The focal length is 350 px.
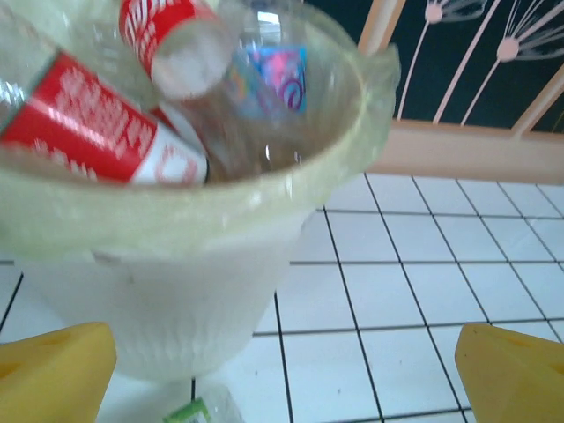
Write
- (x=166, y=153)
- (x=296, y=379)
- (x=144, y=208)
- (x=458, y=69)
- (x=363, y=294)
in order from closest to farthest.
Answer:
1. (x=144, y=208)
2. (x=166, y=153)
3. (x=296, y=379)
4. (x=363, y=294)
5. (x=458, y=69)

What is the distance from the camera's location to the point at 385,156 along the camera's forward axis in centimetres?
64.3

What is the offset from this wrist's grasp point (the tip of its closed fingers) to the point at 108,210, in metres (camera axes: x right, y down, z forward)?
(-0.067, -0.035, 0.038)

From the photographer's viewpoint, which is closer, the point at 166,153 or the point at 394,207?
the point at 166,153

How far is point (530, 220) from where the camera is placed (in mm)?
653

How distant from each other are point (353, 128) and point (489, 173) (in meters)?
0.66

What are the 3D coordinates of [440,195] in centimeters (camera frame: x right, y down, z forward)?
(30.1, -3.4, 65.3)

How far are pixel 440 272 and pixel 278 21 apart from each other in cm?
43.2

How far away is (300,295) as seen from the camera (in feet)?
1.50

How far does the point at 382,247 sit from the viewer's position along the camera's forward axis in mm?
540

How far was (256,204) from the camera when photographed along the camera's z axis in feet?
0.48

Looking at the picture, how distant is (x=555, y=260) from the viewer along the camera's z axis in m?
0.59

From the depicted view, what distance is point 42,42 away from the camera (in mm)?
151

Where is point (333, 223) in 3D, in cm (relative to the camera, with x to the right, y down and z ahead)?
(8.4, 1.6, 55.4)

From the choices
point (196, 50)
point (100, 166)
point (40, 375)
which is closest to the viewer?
point (40, 375)

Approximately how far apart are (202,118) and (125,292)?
130mm

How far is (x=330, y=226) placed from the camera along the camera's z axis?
547 millimetres

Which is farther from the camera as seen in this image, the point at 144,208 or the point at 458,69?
the point at 458,69

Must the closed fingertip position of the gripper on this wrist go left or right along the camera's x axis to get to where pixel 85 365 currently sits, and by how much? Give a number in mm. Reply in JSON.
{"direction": "left", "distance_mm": 47}

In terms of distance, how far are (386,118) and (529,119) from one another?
587mm

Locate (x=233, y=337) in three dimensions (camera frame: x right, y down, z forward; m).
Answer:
(-0.041, 0.109, 0.305)

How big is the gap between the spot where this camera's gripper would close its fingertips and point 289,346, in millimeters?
337

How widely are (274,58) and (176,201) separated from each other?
6.59 inches

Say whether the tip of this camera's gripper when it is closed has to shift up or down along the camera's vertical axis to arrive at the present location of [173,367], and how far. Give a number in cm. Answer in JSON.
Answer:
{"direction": "down", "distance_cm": 11.0}

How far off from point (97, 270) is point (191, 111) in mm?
131

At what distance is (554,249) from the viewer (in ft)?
2.01

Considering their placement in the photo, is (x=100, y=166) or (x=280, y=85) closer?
(x=100, y=166)
